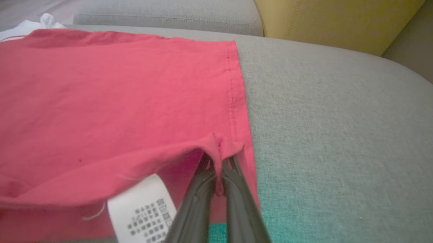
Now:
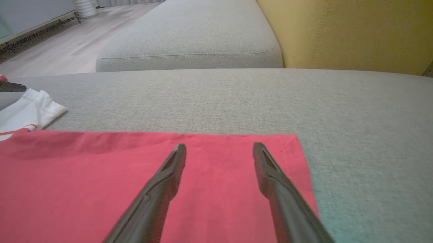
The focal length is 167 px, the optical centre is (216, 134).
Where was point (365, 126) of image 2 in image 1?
[319, 79]
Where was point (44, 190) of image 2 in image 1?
[42, 106]
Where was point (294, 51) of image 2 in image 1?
[274, 26]
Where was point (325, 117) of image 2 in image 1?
[289, 70]
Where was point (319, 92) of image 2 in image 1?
[288, 54]
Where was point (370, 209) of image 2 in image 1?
[312, 127]
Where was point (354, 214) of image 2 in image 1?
[300, 128]
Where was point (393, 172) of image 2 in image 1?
[334, 108]
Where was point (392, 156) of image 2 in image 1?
[335, 98]
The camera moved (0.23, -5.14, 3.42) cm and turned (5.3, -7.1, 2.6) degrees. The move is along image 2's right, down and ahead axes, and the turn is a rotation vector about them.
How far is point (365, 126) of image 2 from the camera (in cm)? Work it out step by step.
In image 1: (319, 79)
Lens distortion: too large to triangulate
Depth ≈ 16.9 cm
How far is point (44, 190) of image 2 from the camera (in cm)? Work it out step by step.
In image 1: (42, 106)
Lens distortion: too large to triangulate
Depth ≈ 13.1 cm
